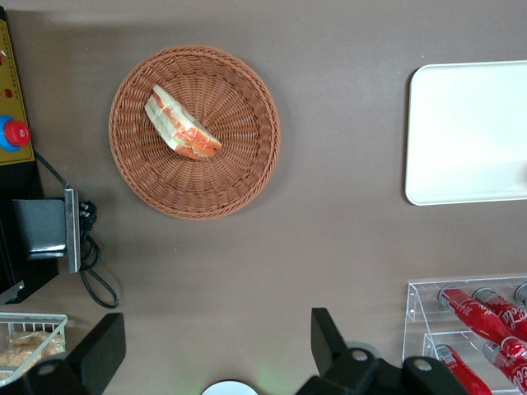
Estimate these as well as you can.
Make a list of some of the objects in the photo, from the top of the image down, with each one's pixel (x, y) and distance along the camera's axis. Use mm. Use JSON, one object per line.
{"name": "round wicker basket", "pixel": [219, 89], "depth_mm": 571}
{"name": "white rectangular tray", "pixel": [468, 122], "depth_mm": 613}
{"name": "wrapped sandwich", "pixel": [178, 128], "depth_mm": 490}
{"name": "red emergency stop button", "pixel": [16, 132], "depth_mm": 525}
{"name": "red soda bottle", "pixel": [514, 317], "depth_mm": 579}
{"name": "white plastic basket", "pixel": [60, 318], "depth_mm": 663}
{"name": "red soda bottle", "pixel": [485, 323], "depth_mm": 554}
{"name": "clear plastic bin", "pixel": [428, 324], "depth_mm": 703}
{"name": "packaged bread", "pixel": [23, 345], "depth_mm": 638}

